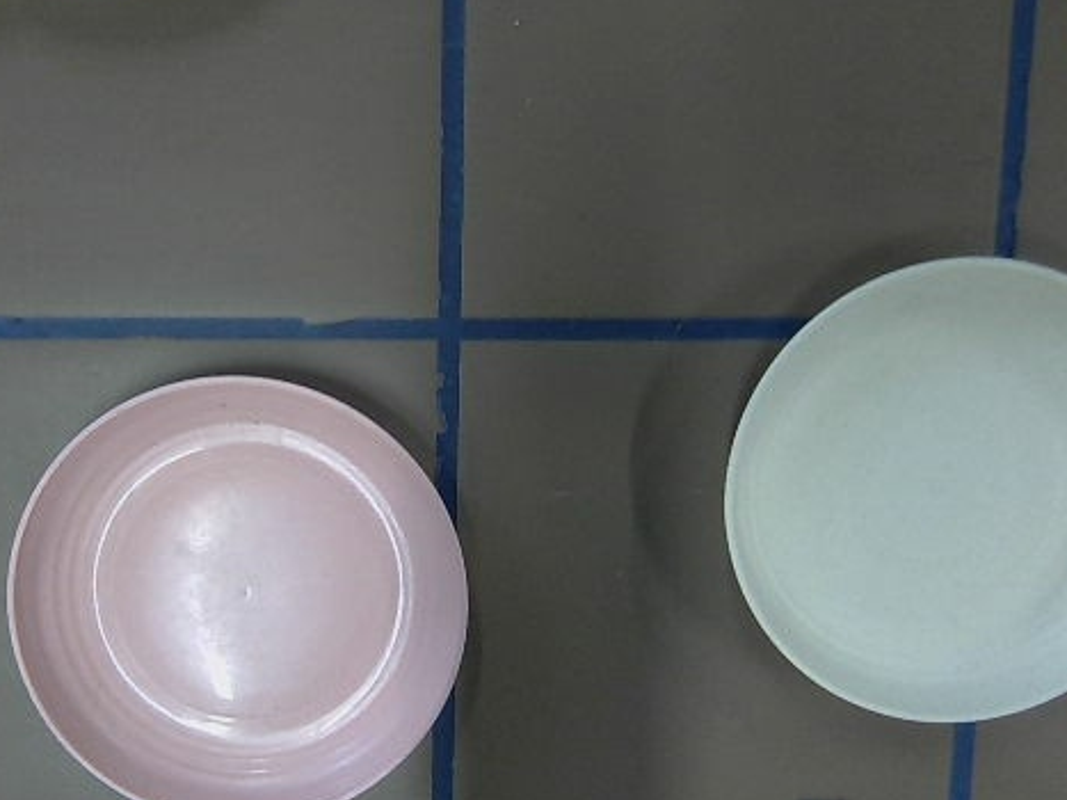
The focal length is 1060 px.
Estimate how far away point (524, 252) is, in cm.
46.9
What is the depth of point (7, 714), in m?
0.503
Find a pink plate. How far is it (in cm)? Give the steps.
Pixel: (238, 595)
Endpoints: (10, 601), (467, 601)
Apparent size = 467 - 10 = 457 px
Real size: about 20.3 cm
Distance = focal length * real size / apparent size = 1060 * 20.3 / 457 = 47.1 cm
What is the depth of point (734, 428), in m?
0.478
